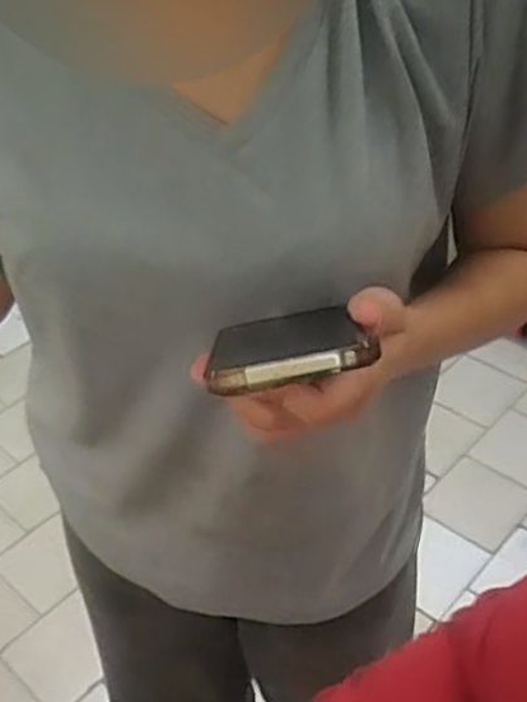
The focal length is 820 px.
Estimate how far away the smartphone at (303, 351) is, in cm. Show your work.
Edge pixels: (204, 371), (377, 339)
Physical size across the line of sight ≈ 8.9 cm
Apparent size = √((377 − 204)² + (371 − 339)²) = 176 px
Depth = focal length × physical size ÷ apparent size = 820 × 8.9 ÷ 176 = 41.5 cm
